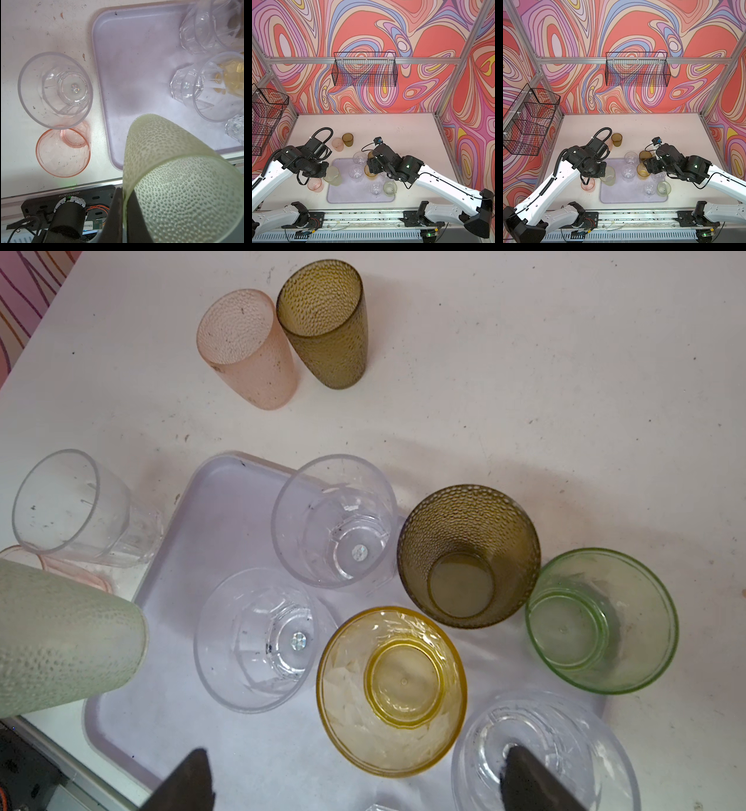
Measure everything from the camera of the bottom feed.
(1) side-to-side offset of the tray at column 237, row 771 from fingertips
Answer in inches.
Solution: 3.4 in left
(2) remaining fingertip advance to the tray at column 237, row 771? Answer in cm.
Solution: 14.4 cm
